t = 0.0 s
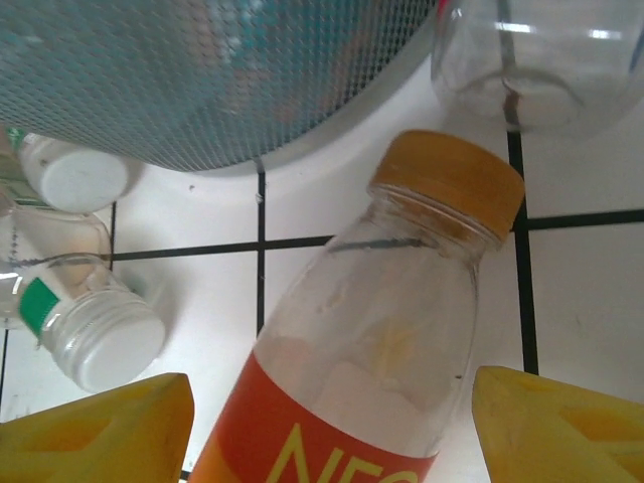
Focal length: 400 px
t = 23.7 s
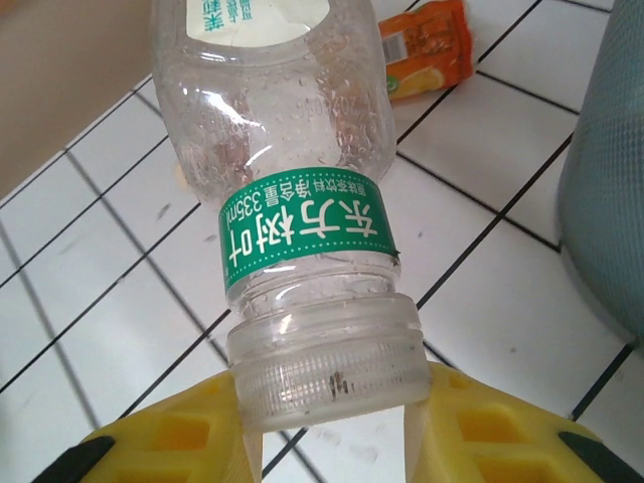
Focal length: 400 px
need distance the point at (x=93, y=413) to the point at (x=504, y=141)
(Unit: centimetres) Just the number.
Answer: 36.1
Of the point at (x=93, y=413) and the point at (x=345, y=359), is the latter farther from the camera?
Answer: No.
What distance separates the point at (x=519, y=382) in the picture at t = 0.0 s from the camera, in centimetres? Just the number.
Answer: 8.0
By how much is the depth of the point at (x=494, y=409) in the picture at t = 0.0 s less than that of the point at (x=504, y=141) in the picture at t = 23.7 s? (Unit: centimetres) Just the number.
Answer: 20.9
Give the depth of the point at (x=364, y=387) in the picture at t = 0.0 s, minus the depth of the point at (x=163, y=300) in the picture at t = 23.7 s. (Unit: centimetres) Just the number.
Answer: -22.4
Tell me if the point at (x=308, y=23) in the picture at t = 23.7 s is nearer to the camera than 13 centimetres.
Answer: Yes.
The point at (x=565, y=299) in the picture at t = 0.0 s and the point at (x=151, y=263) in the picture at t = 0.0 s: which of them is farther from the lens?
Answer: point at (x=151, y=263) in the picture at t = 0.0 s
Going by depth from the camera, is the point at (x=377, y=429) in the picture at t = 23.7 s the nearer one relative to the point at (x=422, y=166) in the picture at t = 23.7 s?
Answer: Yes.
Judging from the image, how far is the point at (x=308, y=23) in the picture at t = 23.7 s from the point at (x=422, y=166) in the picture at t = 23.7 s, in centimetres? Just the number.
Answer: 22.4
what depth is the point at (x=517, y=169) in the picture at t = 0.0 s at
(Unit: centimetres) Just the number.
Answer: 12.8
